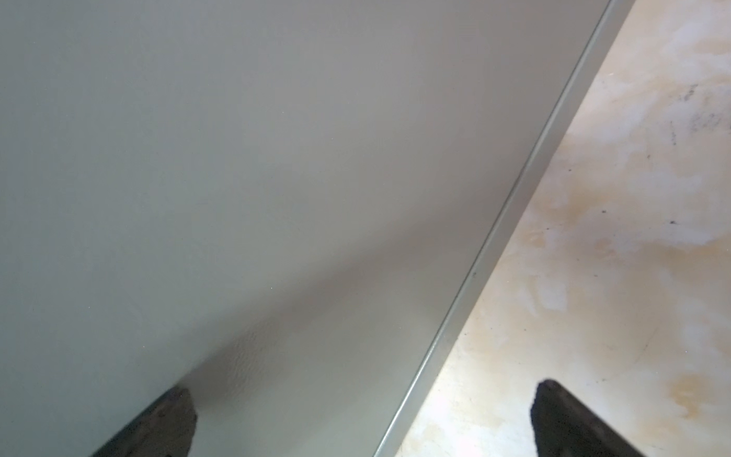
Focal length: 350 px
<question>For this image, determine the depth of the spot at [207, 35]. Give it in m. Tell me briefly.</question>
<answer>It's about 0.072 m away.</answer>
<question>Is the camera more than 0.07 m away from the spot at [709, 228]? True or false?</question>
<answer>true</answer>
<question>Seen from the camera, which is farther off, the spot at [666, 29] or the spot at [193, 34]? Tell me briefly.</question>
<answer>The spot at [666, 29], it's more distant.</answer>
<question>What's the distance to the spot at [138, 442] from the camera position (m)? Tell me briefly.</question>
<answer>It's about 0.076 m away.</answer>
